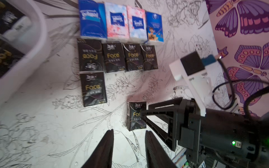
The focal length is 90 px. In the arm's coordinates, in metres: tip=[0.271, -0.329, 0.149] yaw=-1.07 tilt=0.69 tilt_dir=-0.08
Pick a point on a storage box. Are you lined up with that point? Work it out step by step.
Storage box: at (28, 58)
Going straight down, the gripper lands at: (105, 111)
Error right in the picture ≈ -0.111 m
Error up in the picture ≈ 0.082 m
Picture right, in the arm's axes = (cos(yaw), sin(yaw)) = (cos(-1.07), sin(-1.07)) = (0.480, -0.877)
Picture up, in the arm's axes = (-sin(yaw), cos(yaw)) = (0.877, 0.480)
Move = error right × picture right + error up × picture up = -0.111 × (0.480, -0.877) + 0.082 × (0.877, 0.480) = (0.019, 0.137) m
Goal = tip + move = (0.271, -0.329) + (0.019, 0.137) = (0.290, -0.192) m
Length of the move = √(0.019² + 0.137²) = 0.138 m
Lined up (within 0.02 m)? 0.138 ≥ 0.02, so no
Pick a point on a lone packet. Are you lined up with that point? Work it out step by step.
Lone packet: at (93, 89)
Going straight down, the gripper lands at: (105, 111)
Error right in the picture ≈ -0.029 m
Error up in the picture ≈ 0.047 m
Picture right, in the arm's axes = (cos(yaw), sin(yaw)) = (cos(-1.07), sin(-1.07)) = (0.480, -0.877)
Picture up, in the arm's axes = (-sin(yaw), cos(yaw)) = (0.877, 0.480)
Move = error right × picture right + error up × picture up = -0.029 × (0.480, -0.877) + 0.047 × (0.877, 0.480) = (0.027, 0.048) m
Goal = tip + move = (0.271, -0.329) + (0.027, 0.048) = (0.298, -0.281) m
Length of the move = √(0.027² + 0.048²) = 0.055 m
Lined up (within 0.02 m)? 0.055 ≥ 0.02, so no
